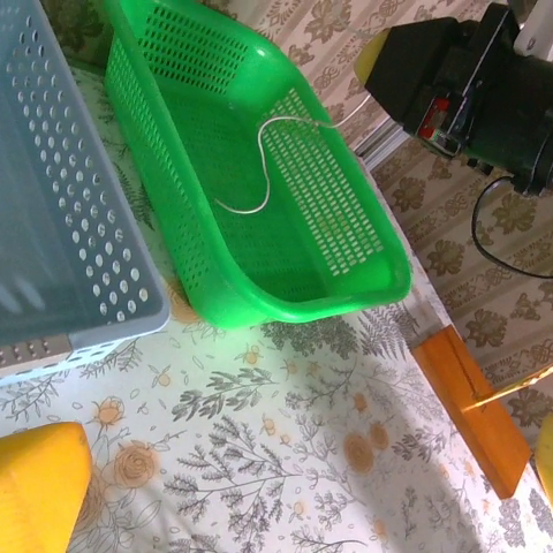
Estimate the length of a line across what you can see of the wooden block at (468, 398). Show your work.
Actual size ≈ 21.1 cm
Edges: (430, 337), (519, 480)
Size in pixels = √((519 − 430)² + (480 − 337)²) = 168 px
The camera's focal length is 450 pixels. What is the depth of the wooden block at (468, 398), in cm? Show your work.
Distance = focal length × actual size ÷ size in pixels = 450 × 21.1 ÷ 168 = 56.5 cm
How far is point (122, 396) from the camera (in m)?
0.310
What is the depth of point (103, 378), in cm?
30.8
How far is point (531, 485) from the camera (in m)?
0.622
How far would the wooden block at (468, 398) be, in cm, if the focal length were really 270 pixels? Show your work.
Distance = focal length × actual size ÷ size in pixels = 270 × 21.1 ÷ 168 = 33.9 cm
